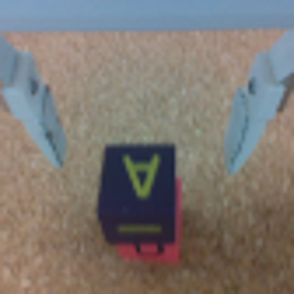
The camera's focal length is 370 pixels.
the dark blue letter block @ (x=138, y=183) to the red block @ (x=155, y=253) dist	0.060 meters.
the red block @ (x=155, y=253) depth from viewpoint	0.202 meters.
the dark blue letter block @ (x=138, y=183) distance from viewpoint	0.161 meters.
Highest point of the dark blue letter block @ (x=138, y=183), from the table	0.071 meters.
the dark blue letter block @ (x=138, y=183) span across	0.032 meters.
